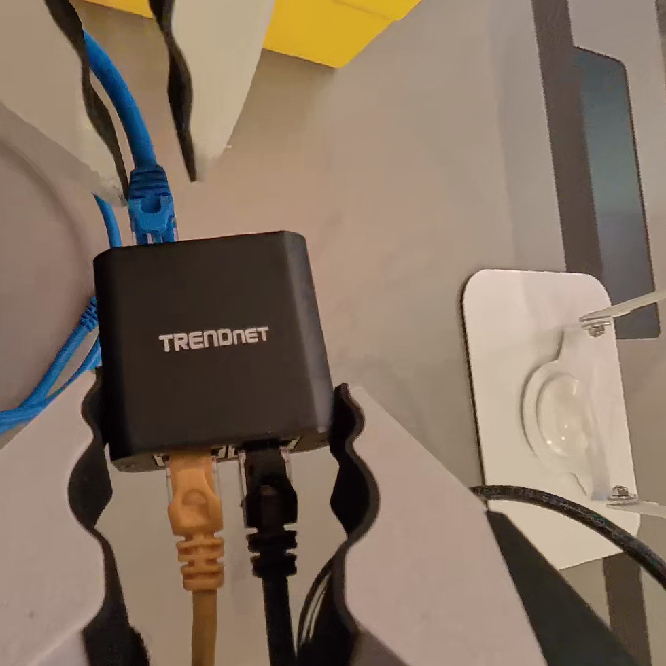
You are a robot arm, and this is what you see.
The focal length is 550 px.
Question: depth from camera for the spot at pixel x=268, y=32
A. 14.2 inches B. 25.9 inches
Answer: A.

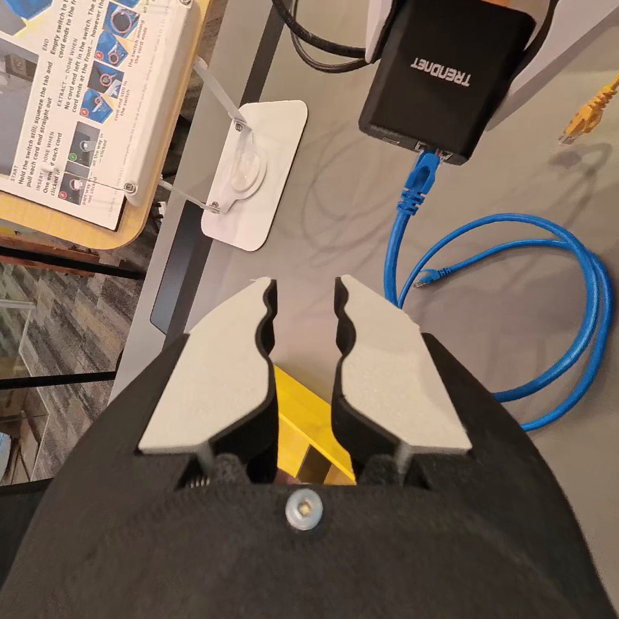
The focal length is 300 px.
Question: depth from camera for the spot at pixel x=597, y=531
A. 1.8 inches B. 18.8 inches C. 8.6 inches D. 4.0 inches
Answer: C.

